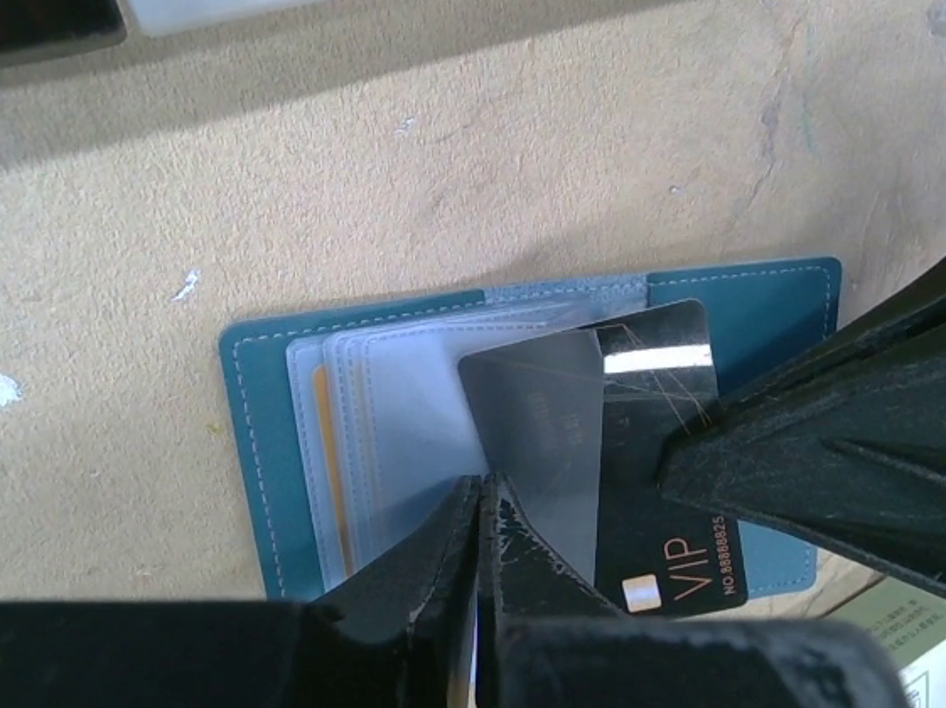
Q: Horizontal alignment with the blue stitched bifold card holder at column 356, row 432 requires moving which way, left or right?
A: left
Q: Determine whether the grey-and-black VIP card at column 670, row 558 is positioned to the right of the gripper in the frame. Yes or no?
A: yes
